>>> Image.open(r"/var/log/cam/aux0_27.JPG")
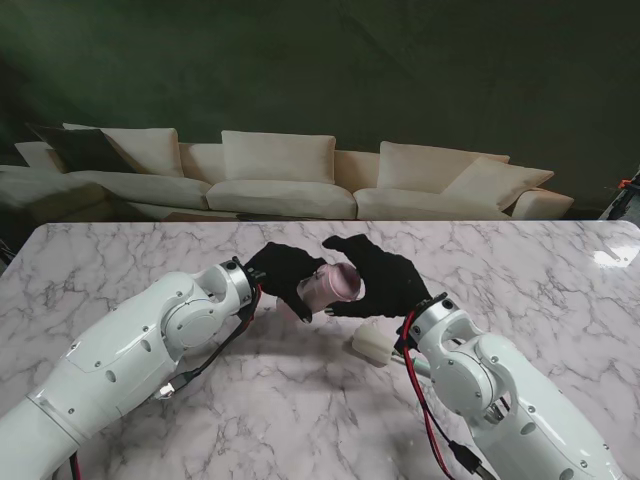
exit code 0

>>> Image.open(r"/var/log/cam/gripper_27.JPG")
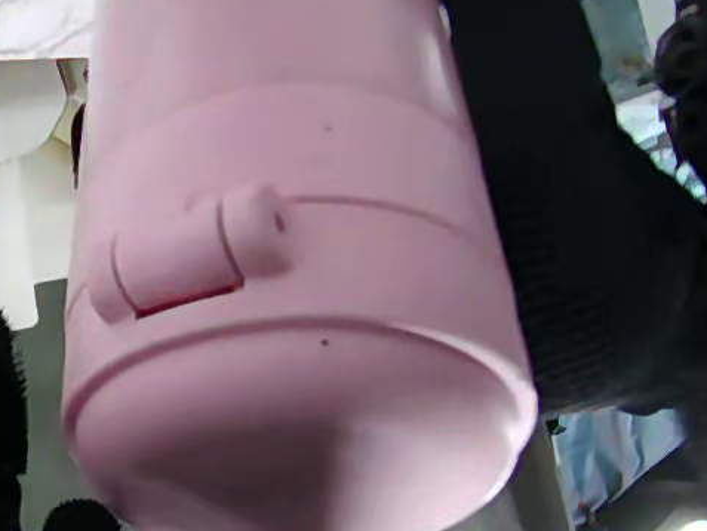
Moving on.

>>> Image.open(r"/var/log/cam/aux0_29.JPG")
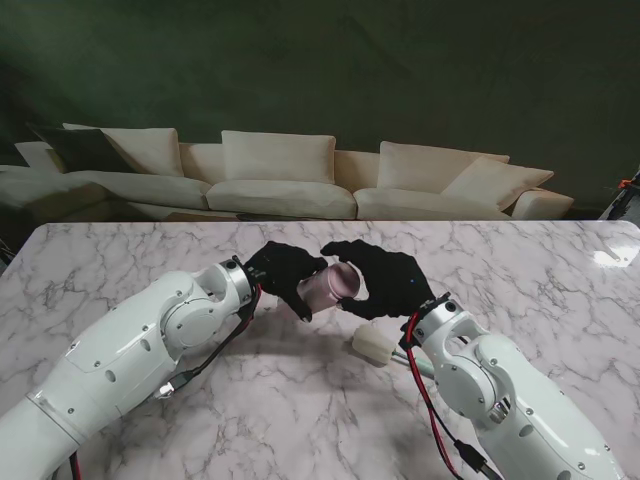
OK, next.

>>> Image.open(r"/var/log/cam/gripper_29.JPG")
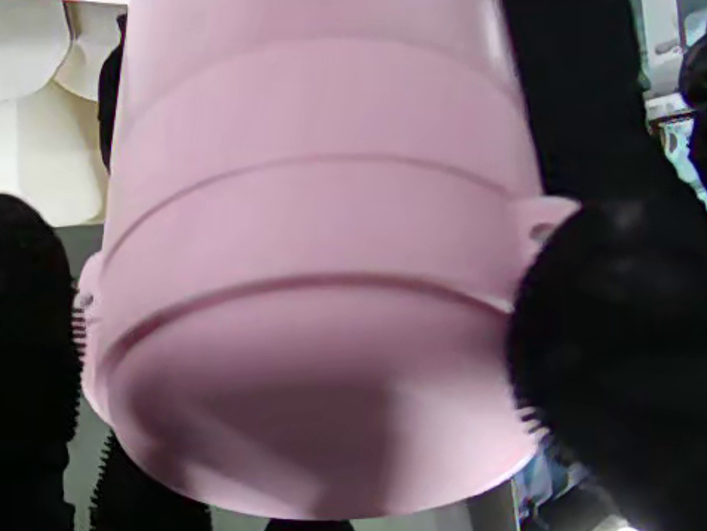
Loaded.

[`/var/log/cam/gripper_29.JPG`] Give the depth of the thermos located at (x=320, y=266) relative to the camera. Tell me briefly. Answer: 8.5 cm from the camera.
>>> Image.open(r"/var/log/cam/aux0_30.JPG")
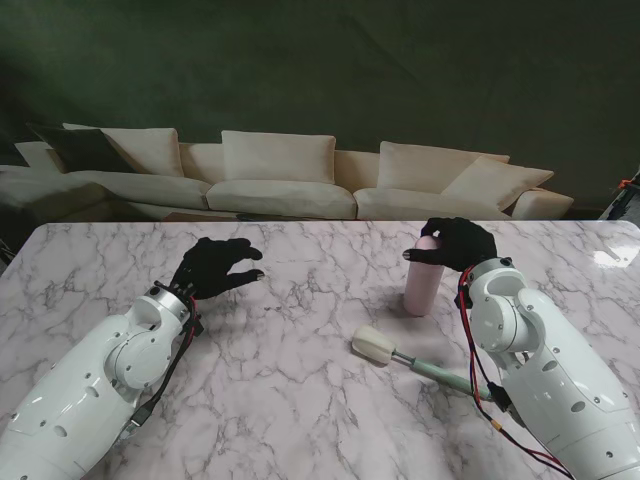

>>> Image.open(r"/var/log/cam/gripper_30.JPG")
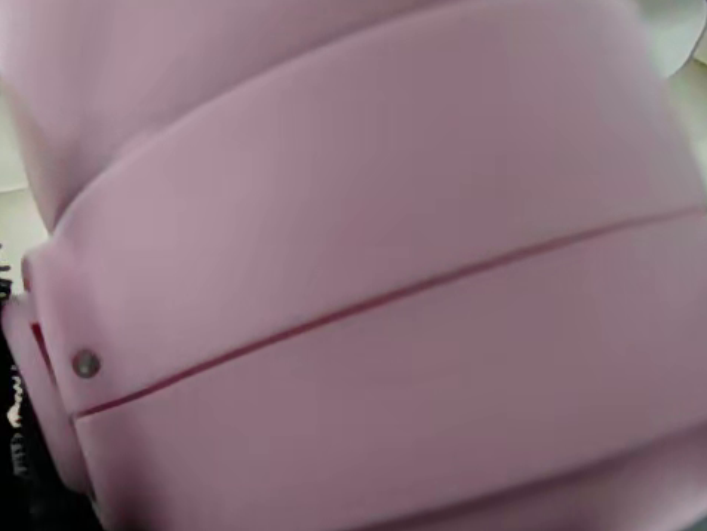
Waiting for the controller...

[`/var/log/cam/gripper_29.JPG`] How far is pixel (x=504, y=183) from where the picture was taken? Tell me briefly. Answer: Somewhere near 9.8 cm.
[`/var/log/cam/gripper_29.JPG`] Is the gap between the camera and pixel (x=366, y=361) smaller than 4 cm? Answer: No
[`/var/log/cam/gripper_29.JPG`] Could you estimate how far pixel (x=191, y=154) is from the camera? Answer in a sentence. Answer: It's roughly 9.7 cm from the lens.
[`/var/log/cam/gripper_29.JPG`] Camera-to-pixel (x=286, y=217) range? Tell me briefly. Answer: Depth: 8.8 cm.
